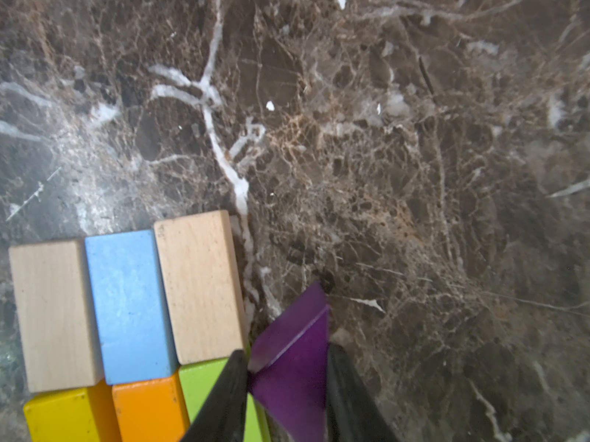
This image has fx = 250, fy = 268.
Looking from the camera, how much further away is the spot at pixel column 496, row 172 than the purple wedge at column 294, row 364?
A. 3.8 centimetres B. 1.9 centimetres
A
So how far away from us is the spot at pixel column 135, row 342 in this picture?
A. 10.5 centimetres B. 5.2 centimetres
A
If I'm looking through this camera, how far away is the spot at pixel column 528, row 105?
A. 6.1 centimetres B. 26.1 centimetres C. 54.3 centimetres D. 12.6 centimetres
D
